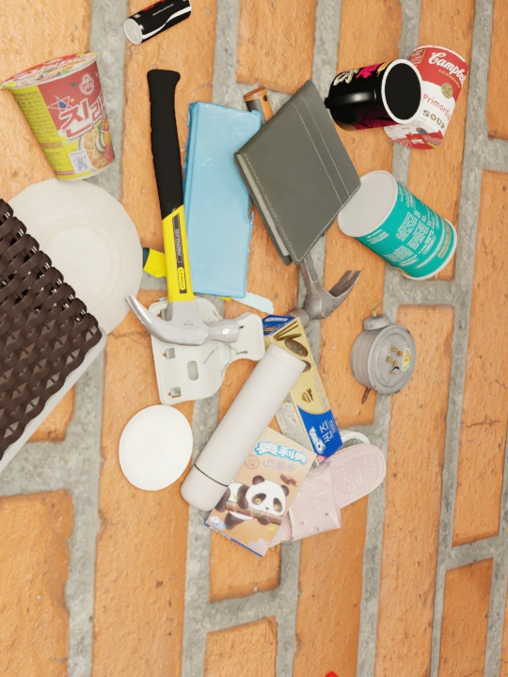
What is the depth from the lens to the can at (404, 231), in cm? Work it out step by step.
Edges: (354, 194), (450, 260)
Real size across the line of sight ≈ 16.4 cm
Size in pixels = √((450 − 354)² + (260 − 194)²) = 116 px
Focal length ≈ 860 px
Depth = focal length × real size ÷ size in pixels = 860 × 16.4 ÷ 116 = 121.6 cm
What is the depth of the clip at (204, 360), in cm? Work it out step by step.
Edges: (151, 351), (264, 351)
Real size across the line of sight ≈ 13.8 cm
Size in pixels = 264 − 151 = 113 px
Depth = focal length × real size ÷ size in pixels = 860 × 13.8 ÷ 113 = 105.0 cm
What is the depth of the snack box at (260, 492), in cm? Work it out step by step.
Edges: (296, 442), (235, 542)
Real size across the line of sight ≈ 15.2 cm
Size in pixels = √((296 − 235)² + (542 − 442)²) = 117 px
Depth = focal length × real size ÷ size in pixels = 860 × 15.2 ÷ 117 = 111.7 cm
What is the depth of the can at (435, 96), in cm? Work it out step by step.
Edges: (445, 47), (410, 148)
Real size across the line of sight ≈ 15.2 cm
Size in pixels = √((445 − 410)² + (148 − 47)²) = 107 px
Depth = focal length × real size ÷ size in pixels = 860 × 15.2 ÷ 107 = 122.2 cm
